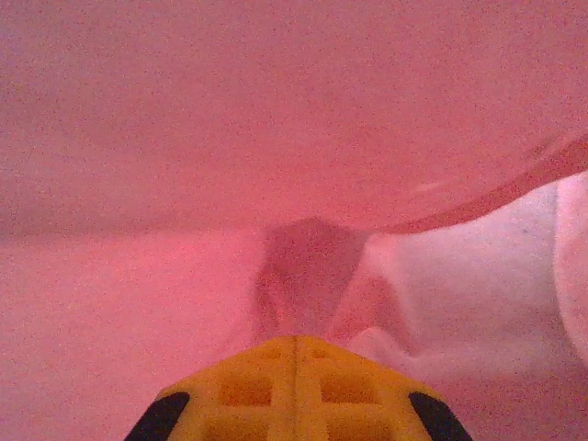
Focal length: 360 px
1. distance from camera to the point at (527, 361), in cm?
about 16.7 cm
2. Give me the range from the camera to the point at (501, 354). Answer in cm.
about 17.3 cm
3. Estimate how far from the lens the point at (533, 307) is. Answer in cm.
about 17.1 cm
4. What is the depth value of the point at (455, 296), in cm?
about 19.2 cm
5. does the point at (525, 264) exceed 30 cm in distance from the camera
no
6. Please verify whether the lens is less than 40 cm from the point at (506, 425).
yes
